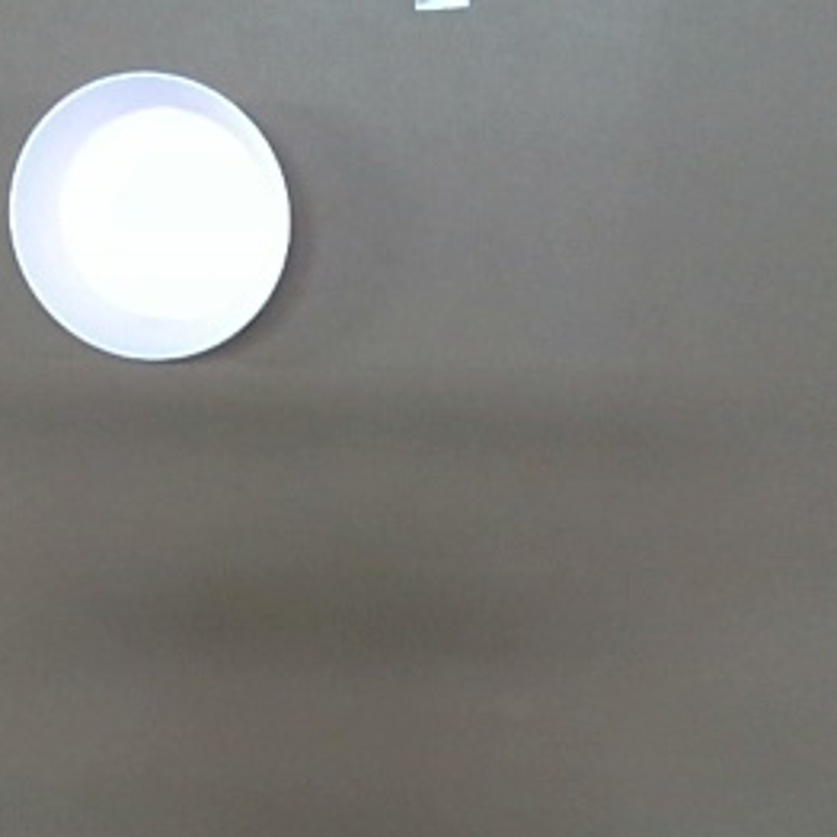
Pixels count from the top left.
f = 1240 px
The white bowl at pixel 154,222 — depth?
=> 22.3 in.
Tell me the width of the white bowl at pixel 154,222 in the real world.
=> 4.9 in.
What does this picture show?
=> A round white bowl sits on a plain grey-brown surface, with a small bit of something white cut off at the top edge.
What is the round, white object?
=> It looks like a bowl
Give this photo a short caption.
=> White bowl on a grey-brown surface
